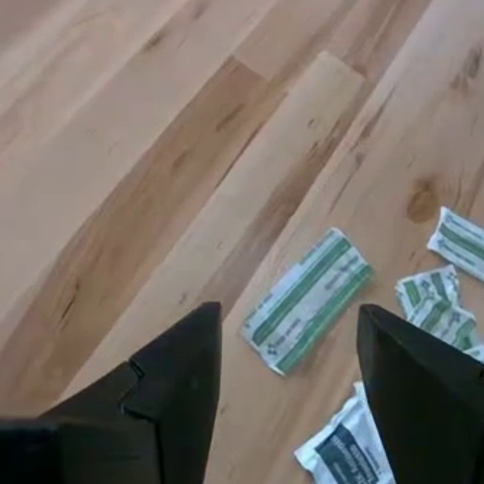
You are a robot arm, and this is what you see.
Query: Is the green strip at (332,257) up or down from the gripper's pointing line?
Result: down
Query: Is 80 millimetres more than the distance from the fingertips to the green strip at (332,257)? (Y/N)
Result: N
